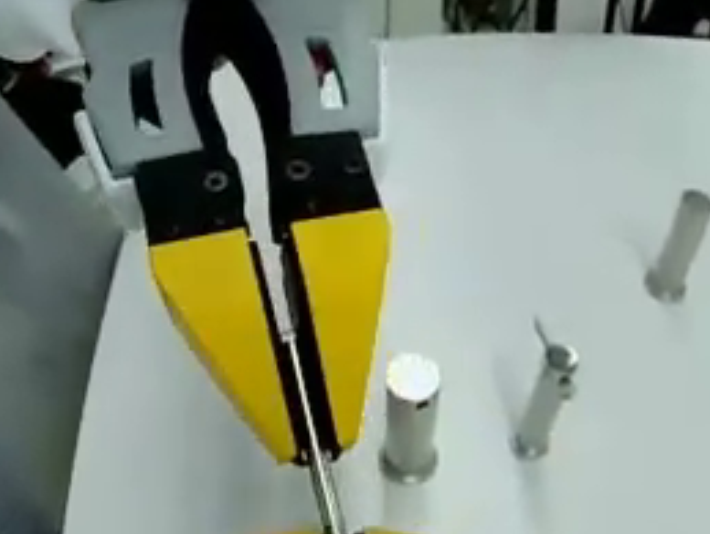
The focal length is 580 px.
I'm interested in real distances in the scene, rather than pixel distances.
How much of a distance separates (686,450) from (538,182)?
0.687ft

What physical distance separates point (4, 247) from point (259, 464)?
0.19m

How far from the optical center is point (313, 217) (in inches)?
4.77

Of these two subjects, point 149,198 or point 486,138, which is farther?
point 486,138

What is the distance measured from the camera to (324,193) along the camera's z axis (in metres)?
0.12

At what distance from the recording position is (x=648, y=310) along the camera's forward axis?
0.29 meters

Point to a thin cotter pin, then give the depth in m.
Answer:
(302, 387), 0.112 m

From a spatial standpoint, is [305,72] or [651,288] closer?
[305,72]

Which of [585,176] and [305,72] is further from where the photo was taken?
[585,176]

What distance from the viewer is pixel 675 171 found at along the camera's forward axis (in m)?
0.39

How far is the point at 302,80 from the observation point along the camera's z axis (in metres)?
0.14

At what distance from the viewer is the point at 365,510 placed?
0.739 feet

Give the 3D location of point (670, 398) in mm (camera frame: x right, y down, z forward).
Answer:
(156, 63, 253)

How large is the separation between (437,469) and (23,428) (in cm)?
20.8

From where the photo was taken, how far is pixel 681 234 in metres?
0.27

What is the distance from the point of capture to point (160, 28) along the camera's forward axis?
0.14 metres

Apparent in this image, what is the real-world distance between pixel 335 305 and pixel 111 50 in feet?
0.29

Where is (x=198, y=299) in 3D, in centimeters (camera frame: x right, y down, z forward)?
(-3.0, 0.6, 10.9)
